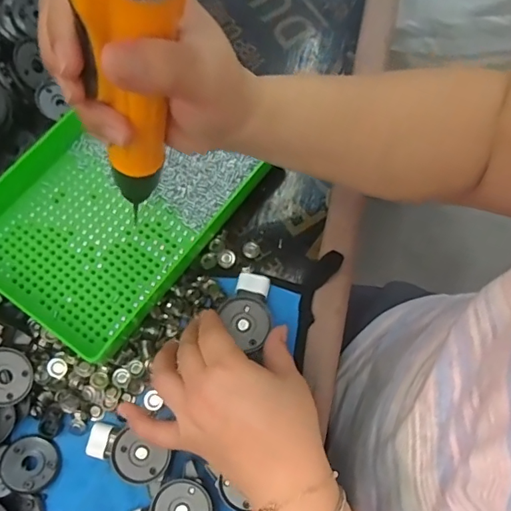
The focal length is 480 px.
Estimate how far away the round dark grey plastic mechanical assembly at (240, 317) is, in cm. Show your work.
Opposite edges: (249, 272), (249, 358)
True size ≈ 6.7 cm
Size in pixels = 358 - 272 = 86 px
Depth = focal length * true size / size in pixels = 480 * 6.7 / 86 = 37.4 cm
